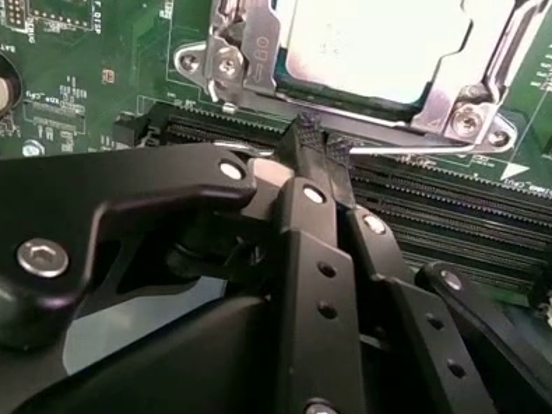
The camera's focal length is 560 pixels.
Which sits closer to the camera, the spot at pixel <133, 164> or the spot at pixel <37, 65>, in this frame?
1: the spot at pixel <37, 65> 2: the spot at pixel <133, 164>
2
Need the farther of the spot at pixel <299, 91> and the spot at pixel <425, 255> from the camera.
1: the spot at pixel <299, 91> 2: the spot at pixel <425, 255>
2
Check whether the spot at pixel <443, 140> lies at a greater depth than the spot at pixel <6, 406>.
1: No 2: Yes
2
